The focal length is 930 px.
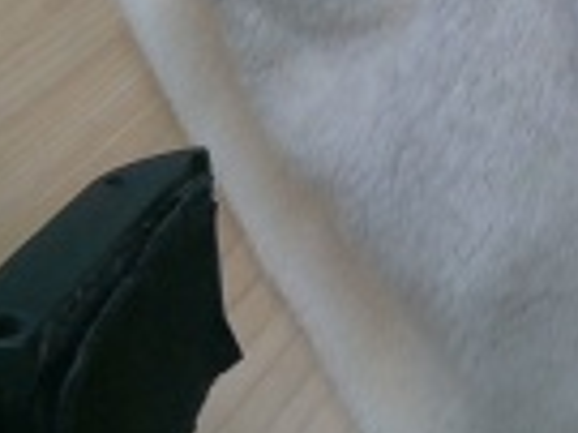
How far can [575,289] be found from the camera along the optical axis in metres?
0.178

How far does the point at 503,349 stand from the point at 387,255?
30 mm

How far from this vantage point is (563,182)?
17.0 centimetres

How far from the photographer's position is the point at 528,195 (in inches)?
6.77

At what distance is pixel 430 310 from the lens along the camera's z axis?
0.607ft

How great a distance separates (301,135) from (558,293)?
0.205 feet

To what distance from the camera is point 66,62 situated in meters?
0.294

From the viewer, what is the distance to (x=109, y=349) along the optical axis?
0.078 metres

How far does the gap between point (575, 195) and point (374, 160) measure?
4.0 centimetres

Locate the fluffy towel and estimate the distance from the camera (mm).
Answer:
[520, 66], 168 mm

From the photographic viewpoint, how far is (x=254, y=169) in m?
0.253

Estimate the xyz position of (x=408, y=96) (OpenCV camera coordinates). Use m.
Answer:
(0.024, -0.023, 0.179)

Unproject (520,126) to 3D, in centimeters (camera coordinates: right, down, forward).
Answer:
(4.4, -1.7, 17.0)

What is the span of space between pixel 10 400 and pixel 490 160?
120 mm

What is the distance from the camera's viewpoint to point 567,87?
166 millimetres
